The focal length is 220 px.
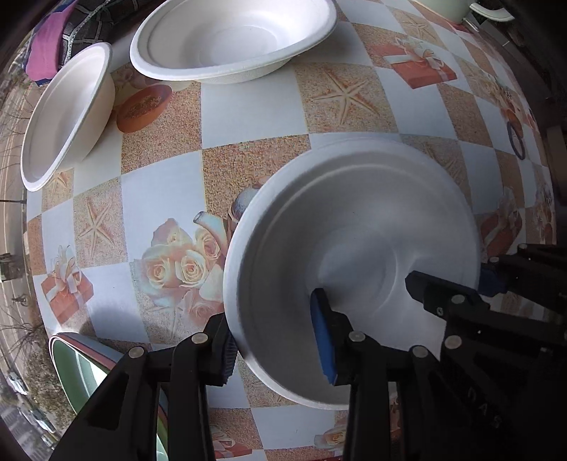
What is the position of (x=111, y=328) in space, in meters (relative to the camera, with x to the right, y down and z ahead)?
(-0.123, 0.063, 0.116)

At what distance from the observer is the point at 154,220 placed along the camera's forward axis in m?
0.111

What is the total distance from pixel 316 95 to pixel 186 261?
0.122 metres

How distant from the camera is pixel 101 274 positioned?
0.113m

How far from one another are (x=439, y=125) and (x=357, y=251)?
11.3 centimetres

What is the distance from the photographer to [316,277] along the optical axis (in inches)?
4.40

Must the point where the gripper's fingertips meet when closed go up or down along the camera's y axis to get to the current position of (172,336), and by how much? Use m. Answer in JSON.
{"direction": "down", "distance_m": 0.024}

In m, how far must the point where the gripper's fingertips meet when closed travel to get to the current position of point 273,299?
0.022

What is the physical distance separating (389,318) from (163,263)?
13.5cm

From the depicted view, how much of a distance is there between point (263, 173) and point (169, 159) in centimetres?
5.6

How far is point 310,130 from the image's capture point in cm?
10.8

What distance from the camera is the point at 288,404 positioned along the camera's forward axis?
12.1 centimetres

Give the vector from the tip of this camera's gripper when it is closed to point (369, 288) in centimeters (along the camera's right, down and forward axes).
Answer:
(5.1, -0.9, -1.9)

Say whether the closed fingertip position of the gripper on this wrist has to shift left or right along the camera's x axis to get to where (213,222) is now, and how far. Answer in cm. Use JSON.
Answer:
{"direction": "left", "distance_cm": 3.4}

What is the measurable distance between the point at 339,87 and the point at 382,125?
0.115 ft

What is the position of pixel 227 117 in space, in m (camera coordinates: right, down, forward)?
(-0.029, -0.070, 0.107)

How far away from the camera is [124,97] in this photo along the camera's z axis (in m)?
0.107

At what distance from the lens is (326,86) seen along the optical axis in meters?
0.106

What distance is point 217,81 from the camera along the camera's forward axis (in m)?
0.103

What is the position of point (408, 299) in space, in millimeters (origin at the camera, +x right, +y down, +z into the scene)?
(75, 33, 108)

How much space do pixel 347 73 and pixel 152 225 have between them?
0.503ft

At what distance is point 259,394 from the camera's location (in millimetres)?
120
